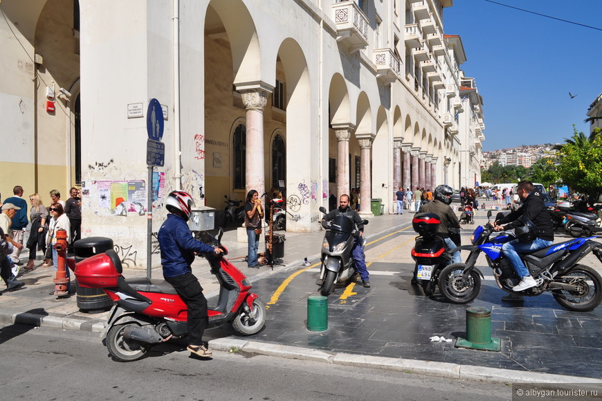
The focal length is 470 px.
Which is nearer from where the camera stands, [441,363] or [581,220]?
[441,363]

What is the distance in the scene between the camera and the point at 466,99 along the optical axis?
77.6 m

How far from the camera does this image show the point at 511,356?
4754 mm

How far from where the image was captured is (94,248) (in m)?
6.30

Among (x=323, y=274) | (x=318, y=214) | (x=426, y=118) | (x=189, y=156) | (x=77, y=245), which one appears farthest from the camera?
(x=426, y=118)

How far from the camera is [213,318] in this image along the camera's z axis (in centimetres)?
523

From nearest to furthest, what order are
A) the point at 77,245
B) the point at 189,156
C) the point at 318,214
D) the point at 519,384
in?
the point at 519,384 < the point at 77,245 < the point at 189,156 < the point at 318,214

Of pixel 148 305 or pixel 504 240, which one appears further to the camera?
pixel 504 240

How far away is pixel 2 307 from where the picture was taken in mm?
7113

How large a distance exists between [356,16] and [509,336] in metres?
16.8

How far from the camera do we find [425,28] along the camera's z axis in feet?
131

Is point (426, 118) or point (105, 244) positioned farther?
point (426, 118)

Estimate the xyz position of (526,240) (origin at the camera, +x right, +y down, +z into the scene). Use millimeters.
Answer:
(3150, 560, 6566)

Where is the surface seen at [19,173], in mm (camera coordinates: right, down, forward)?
(-7265, -695, 12133)

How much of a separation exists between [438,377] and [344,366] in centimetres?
91

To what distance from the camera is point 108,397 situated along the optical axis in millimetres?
4016

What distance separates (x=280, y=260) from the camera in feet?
35.3

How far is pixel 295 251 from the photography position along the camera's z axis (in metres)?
12.5

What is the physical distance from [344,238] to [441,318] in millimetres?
2135

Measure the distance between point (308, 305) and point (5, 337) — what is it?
3.82 metres

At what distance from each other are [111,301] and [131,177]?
3413 millimetres

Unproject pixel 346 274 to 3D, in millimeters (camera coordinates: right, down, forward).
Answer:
(756, 1236, 7859)

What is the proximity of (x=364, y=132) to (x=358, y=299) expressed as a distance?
61.3ft
